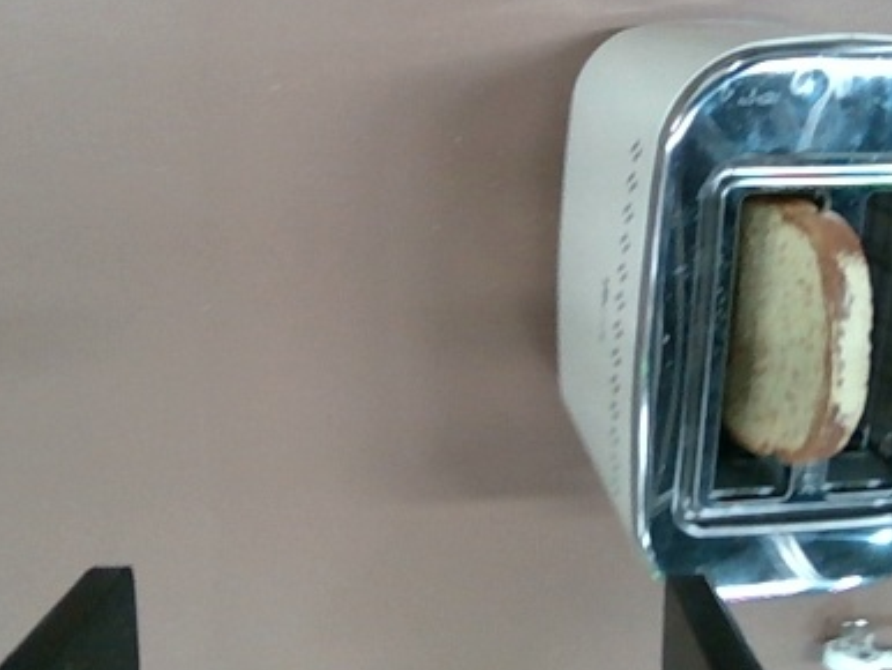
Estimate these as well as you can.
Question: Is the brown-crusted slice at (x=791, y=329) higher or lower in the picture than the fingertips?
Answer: higher

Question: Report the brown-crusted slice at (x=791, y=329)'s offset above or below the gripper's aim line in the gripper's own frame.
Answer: 1.3 cm up

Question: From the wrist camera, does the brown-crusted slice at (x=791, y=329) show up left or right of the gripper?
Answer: right

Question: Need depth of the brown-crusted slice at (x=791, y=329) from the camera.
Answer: approximately 35.3 cm

